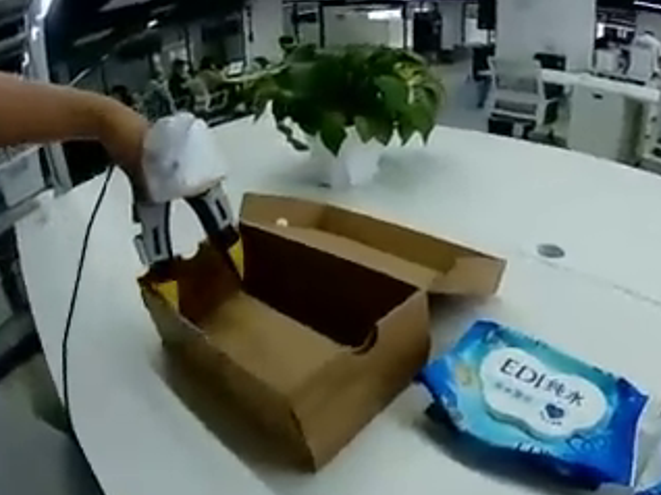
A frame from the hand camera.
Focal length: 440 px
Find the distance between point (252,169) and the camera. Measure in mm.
roughly 1119 mm

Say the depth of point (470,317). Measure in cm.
roughly 45.7 cm

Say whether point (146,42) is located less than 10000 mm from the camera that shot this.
yes

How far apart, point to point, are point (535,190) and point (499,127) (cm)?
roughly 308.1 cm

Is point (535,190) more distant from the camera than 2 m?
no

